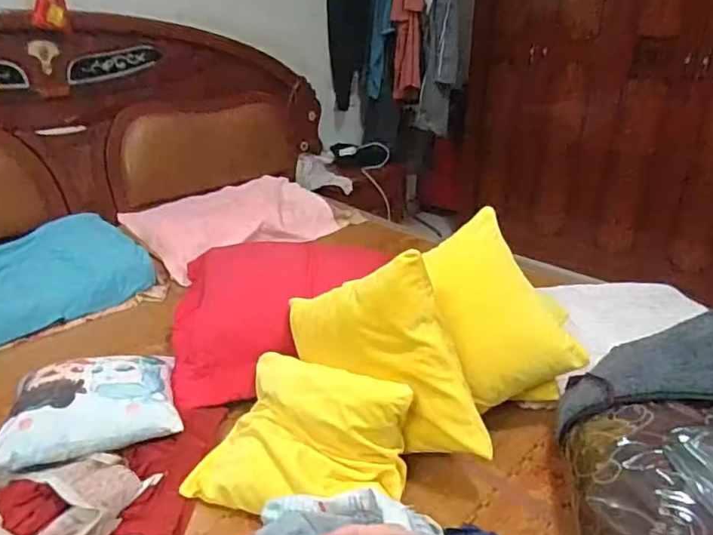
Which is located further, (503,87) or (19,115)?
(503,87)

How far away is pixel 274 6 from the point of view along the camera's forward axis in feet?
7.961

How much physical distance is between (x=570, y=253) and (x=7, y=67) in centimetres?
225.0

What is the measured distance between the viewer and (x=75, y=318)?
1.429 m

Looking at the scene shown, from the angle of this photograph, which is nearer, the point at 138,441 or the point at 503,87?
the point at 138,441

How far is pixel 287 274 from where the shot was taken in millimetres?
1264

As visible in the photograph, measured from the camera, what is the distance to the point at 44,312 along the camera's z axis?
1.396 m

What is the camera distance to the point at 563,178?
247.0 centimetres

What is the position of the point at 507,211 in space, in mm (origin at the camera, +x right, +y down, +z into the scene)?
(748, -276, 2723)

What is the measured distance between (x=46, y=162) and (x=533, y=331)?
1.526 m

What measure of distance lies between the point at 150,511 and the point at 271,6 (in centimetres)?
217.7

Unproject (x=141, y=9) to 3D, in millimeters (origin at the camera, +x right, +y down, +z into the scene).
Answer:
(-903, -1085, 2363)

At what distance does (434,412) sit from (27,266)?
1.176 metres

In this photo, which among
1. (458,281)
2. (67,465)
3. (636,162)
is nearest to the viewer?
(67,465)

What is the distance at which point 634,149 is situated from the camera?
222.3cm

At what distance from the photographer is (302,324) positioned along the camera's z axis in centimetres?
105.6

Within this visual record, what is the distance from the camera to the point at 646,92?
6.906 ft

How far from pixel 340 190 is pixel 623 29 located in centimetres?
125.3

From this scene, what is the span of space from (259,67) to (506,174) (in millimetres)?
1251

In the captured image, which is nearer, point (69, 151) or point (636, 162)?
point (69, 151)

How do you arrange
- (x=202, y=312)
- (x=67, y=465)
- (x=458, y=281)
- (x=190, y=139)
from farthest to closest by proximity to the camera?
(x=190, y=139) > (x=202, y=312) > (x=458, y=281) > (x=67, y=465)

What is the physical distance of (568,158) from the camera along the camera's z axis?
7.955 ft

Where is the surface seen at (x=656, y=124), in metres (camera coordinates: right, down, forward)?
(1.180, -0.564, 2.157)
